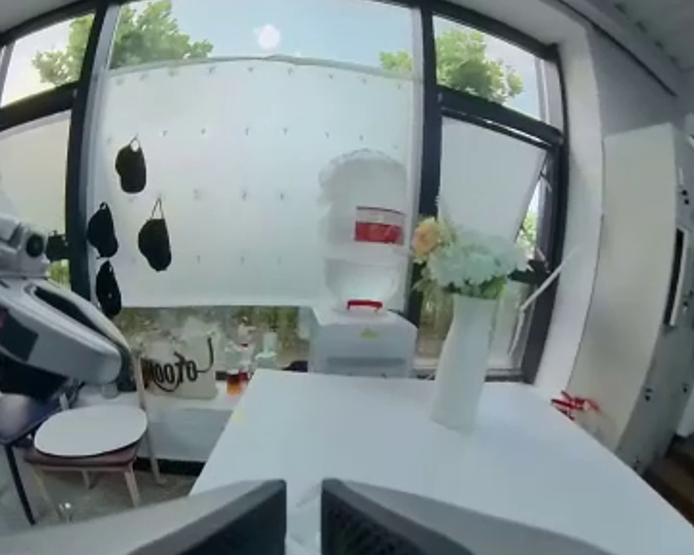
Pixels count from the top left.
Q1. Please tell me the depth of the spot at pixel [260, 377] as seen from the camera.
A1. 24 in

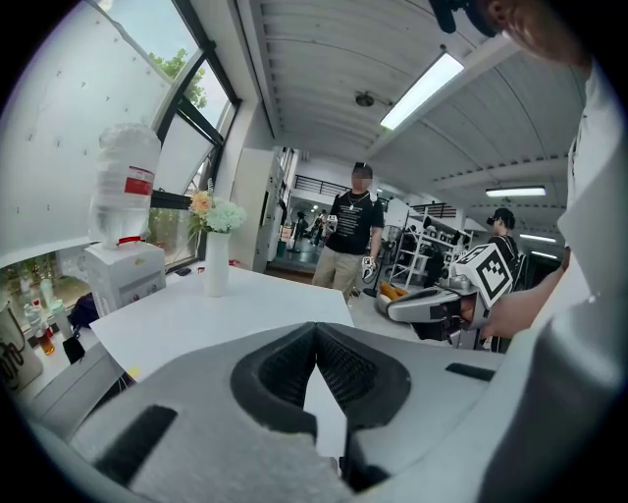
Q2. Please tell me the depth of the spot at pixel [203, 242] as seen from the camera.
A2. 64 in

